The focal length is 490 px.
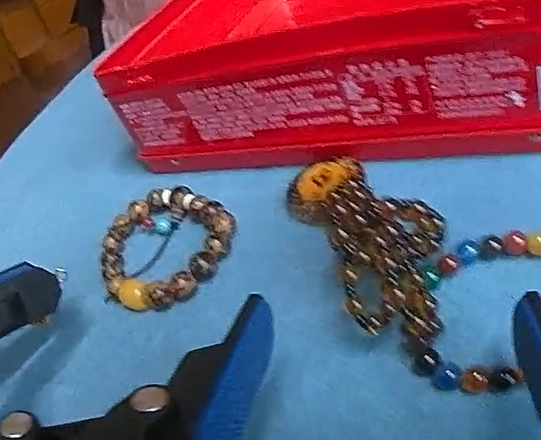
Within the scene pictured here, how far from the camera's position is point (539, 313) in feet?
0.306

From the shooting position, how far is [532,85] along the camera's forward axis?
0.491 feet

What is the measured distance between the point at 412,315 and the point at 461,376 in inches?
0.94

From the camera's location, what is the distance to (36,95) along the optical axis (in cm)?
255.8

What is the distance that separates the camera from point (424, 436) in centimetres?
12.1

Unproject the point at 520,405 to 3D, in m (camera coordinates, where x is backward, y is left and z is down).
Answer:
(-0.114, -0.064, 0.052)

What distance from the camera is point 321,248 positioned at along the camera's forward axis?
18.6cm

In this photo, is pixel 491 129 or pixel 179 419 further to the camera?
pixel 491 129

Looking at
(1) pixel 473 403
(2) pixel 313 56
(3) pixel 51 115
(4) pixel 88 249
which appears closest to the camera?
(1) pixel 473 403

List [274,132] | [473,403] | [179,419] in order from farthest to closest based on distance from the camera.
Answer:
[274,132], [473,403], [179,419]

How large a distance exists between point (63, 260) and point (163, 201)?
72 millimetres

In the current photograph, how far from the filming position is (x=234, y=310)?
0.183 metres

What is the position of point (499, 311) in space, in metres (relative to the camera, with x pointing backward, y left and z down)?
(-0.135, -0.068, 0.029)

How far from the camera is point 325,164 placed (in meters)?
0.204

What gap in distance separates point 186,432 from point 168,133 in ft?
0.615

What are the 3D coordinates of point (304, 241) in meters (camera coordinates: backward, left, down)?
(-0.192, -0.013, 0.008)

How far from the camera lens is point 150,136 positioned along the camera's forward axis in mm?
252

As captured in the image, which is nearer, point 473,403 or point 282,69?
point 473,403

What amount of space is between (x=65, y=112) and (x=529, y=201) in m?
0.409

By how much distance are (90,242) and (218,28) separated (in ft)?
0.572

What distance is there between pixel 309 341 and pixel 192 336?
0.048 m

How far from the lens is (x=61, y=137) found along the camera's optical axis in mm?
391

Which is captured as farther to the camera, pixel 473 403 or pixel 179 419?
pixel 473 403
